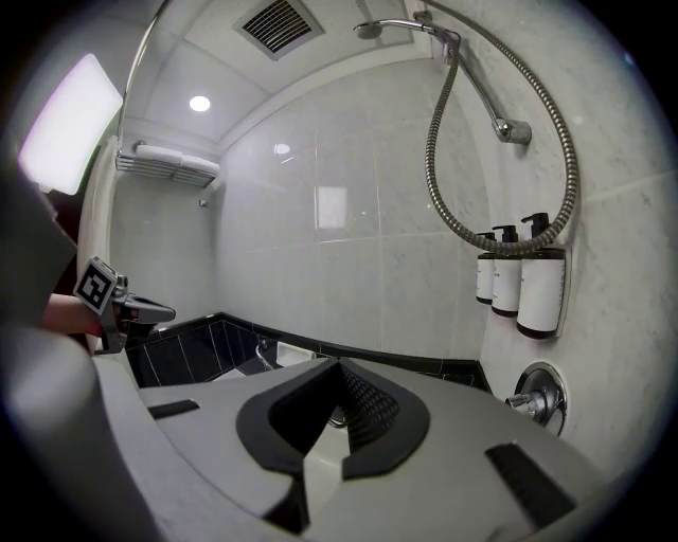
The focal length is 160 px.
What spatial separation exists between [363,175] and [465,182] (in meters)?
0.322

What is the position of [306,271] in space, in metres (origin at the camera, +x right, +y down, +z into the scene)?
(-0.135, -0.011, 0.627)

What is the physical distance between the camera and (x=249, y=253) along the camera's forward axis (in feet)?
2.552

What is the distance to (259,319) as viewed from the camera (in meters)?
0.808

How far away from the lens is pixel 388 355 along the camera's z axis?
0.521 meters

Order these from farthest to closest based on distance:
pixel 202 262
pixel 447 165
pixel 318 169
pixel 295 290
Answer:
pixel 202 262
pixel 295 290
pixel 318 169
pixel 447 165

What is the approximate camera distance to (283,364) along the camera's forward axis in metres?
0.705

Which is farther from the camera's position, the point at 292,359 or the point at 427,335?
the point at 292,359

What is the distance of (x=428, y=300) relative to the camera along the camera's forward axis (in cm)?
45.0

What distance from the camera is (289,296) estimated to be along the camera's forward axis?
2.244 ft

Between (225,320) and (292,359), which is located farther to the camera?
(225,320)

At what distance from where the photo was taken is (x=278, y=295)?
715mm

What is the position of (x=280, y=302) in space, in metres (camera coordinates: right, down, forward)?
(-0.282, 0.130, 0.714)

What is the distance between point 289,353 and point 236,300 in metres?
0.491

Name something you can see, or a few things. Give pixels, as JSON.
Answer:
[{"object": "towel shelf", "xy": [171, 161]}]

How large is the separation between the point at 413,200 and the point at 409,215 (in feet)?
0.158

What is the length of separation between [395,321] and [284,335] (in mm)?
526

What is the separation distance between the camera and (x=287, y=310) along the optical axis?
27.58 inches
